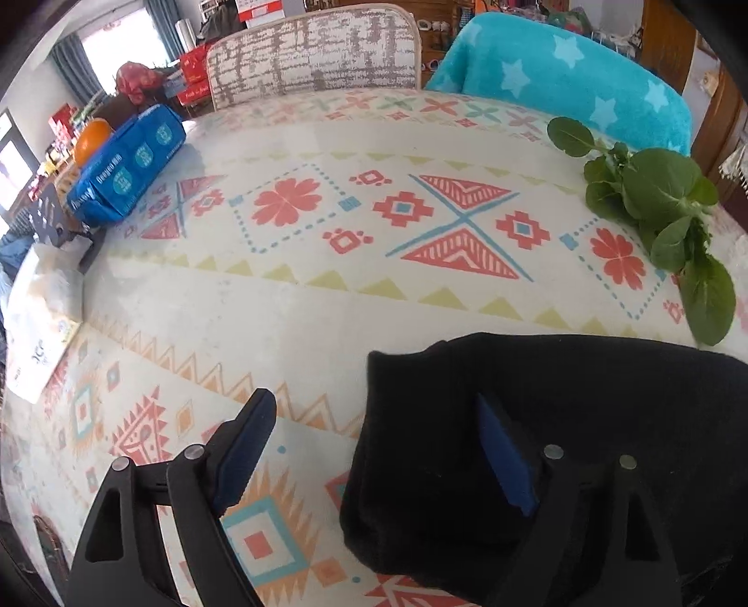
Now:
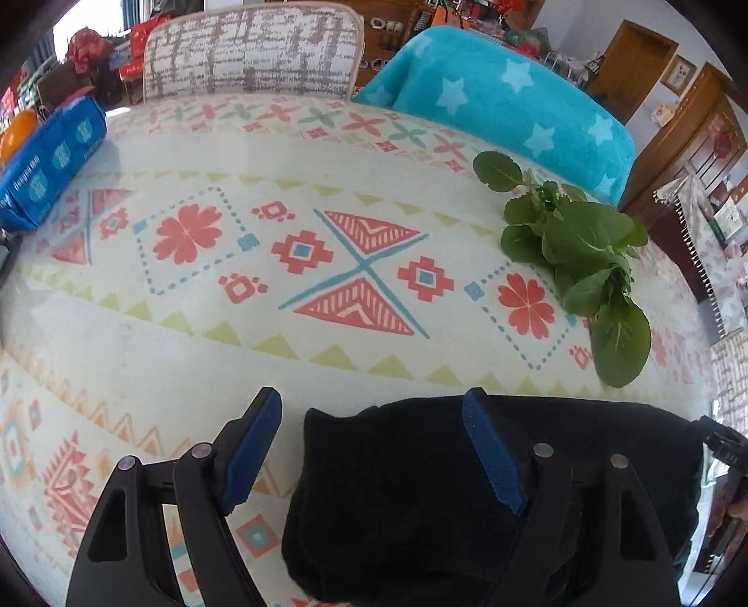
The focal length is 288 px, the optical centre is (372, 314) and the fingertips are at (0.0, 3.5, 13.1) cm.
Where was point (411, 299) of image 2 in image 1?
[512, 247]
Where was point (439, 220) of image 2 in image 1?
[526, 180]
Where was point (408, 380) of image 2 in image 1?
[518, 320]
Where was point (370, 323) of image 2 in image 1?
[476, 267]
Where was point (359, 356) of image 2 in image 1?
[468, 297]
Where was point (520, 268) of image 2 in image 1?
[607, 223]
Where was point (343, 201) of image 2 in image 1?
[435, 167]
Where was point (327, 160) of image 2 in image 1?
[412, 136]
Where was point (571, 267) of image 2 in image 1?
[653, 223]
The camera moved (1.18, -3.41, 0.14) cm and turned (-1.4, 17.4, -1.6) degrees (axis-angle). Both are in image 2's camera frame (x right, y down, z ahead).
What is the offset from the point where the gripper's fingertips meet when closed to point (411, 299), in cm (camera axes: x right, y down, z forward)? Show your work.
In image 1: (512, 247)
Lens distortion: too large to triangulate
Depth ≈ 17.2 cm
Right of the camera = (x − centre x) × depth / focal length = (411 − 372) × 17.2 / 288 = 2.3 cm
Down from the camera = (y − centre y) × depth / focal length = (299 − 314) × 17.2 / 288 = -0.9 cm
Offset = (right, down, depth) − fingertips = (2.3, -0.9, 17.2) − (0.0, 3.5, 13.1) = (2.3, -4.4, 4.1) cm
Between the fingers? no
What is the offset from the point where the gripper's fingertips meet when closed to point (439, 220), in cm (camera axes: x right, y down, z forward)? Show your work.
In image 1: (526, 180)
Lens distortion: too large to triangulate
Depth ≈ 20.7 cm
Right of the camera ≈ 5.1 cm
Down from the camera ≈ -7.2 cm
Offset = (right, down, depth) − fingertips = (5.1, -7.2, 20.7) − (0.0, 3.5, 13.1) = (5.1, -10.7, 7.6) cm
Between the fingers? no
